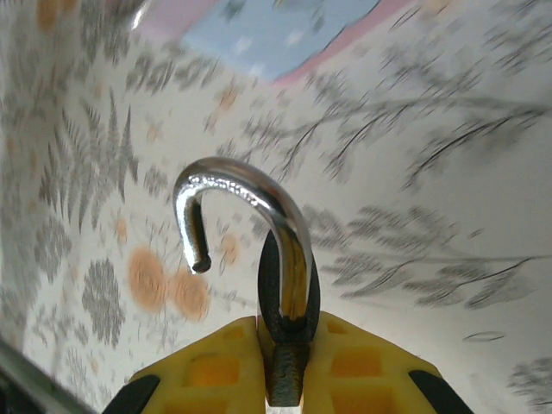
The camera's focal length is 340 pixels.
A string stretched from point (493, 374) to point (489, 119) would measure 8.1 cm.
From the lens, point (60, 15) is about 26.6 cm away.
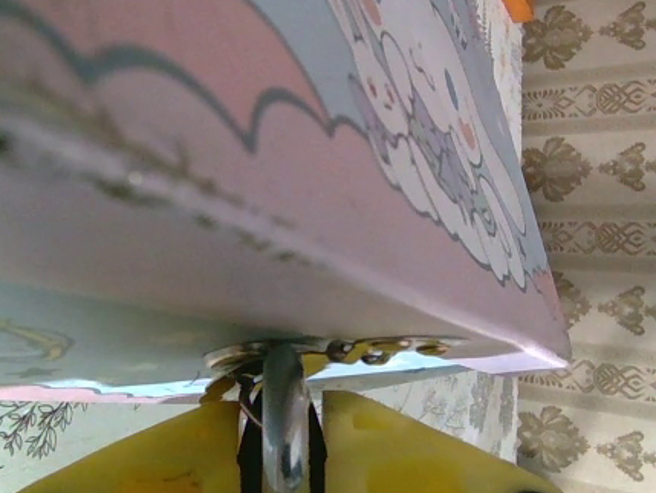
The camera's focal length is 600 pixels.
A string stretched from point (589, 365) to point (245, 403) would measure 61.8 cm.
From the lens, point (245, 403) is about 8.5 cm away.
